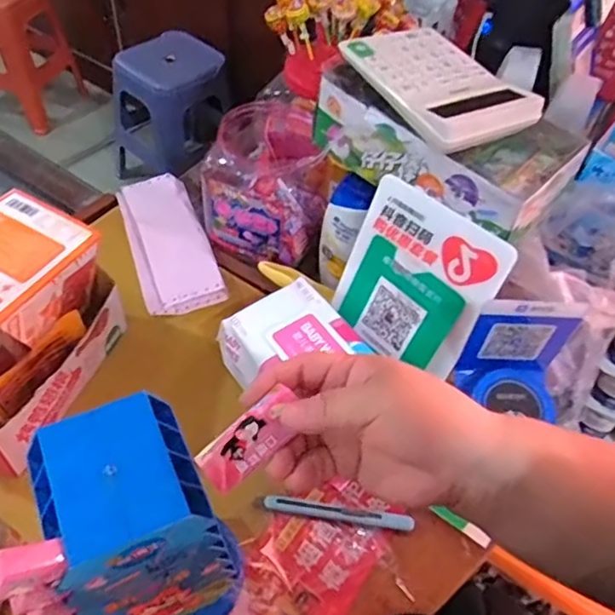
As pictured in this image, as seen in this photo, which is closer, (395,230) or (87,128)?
(395,230)

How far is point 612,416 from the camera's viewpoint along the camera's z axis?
67.9 cm

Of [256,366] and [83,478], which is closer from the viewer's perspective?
[83,478]

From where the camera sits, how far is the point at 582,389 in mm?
611

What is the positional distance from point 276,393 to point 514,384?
299 mm

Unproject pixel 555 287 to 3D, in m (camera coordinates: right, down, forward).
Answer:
(0.219, -0.018, 0.524)

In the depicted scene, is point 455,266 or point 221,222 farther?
point 221,222

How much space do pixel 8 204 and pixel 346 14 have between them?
38.9 cm

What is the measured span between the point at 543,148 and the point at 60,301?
47.2cm

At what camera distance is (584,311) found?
0.519 meters

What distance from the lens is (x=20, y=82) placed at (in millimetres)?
2212

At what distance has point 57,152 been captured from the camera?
2.381m

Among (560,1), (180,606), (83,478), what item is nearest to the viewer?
(83,478)

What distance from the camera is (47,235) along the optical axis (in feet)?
1.793

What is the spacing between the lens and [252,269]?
28.64 inches

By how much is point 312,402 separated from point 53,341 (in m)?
0.327

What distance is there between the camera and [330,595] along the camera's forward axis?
0.516 meters

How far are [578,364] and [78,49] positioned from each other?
2.515m

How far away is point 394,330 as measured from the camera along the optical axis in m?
0.601

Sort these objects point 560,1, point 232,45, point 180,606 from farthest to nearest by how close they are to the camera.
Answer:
point 232,45 → point 560,1 → point 180,606

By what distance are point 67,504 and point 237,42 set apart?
1.900 metres

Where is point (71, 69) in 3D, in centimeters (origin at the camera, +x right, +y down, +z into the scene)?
(-99.0, -99.7, 248.5)

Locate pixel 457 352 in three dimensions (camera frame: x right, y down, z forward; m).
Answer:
(0.142, 0.042, 0.562)
